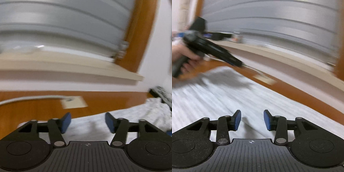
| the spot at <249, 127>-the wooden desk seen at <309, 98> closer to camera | The spot at <249, 127>. |
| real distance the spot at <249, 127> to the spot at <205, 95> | 16 cm. |
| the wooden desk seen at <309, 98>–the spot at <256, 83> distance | 22 cm. |
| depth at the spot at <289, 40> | 42 cm. |
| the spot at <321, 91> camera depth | 34 cm. |
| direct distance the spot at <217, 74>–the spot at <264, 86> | 19 cm. |
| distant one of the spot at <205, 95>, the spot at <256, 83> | The spot at <256, 83>. |
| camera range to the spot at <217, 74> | 36 cm. |
